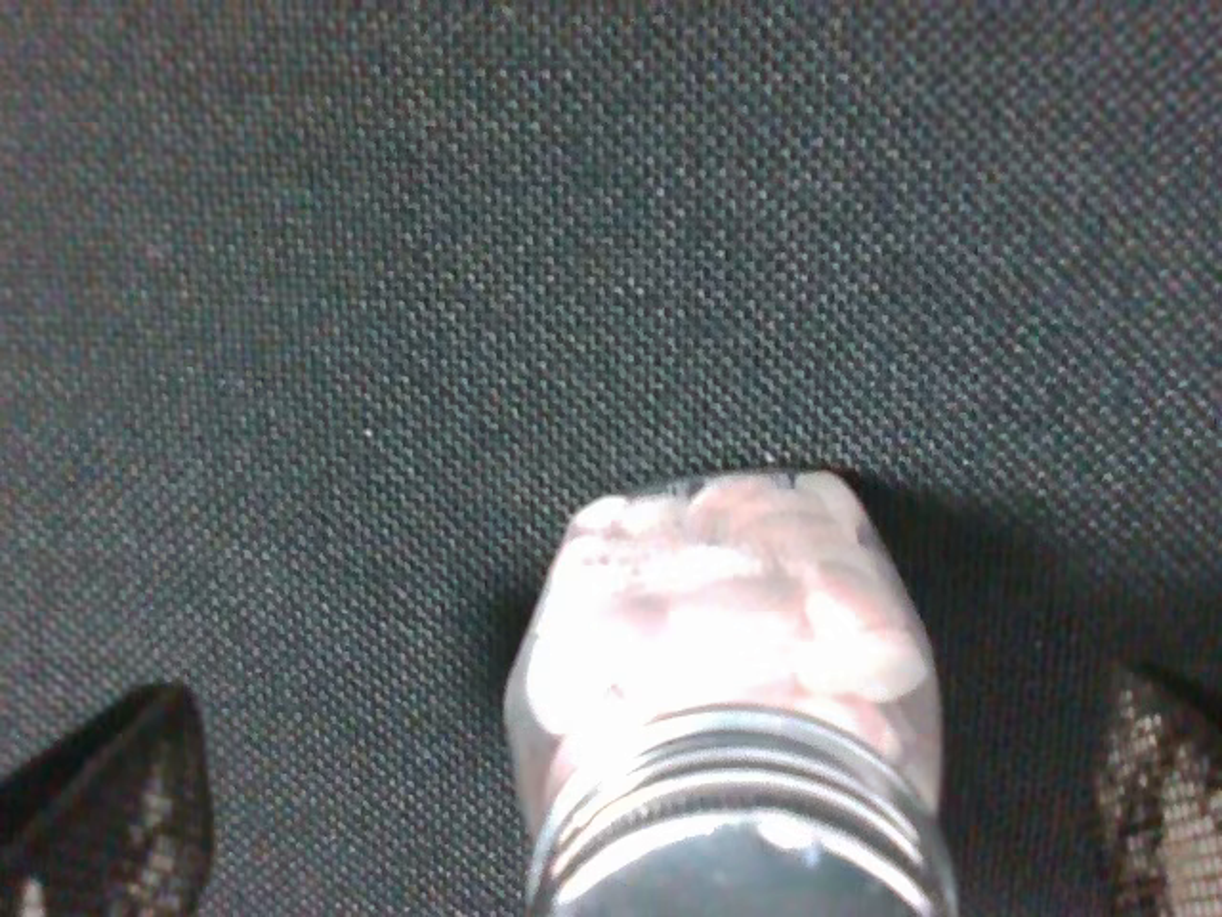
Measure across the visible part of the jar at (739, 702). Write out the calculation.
True span ≈ 4.2 cm
Endpoints: (506, 721), (936, 687)
Apparent span = √((936 − 506)² + (721 − 687)²) = 431 px
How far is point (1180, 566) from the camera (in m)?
0.160
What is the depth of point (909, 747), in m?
0.101
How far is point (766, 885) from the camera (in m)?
0.079
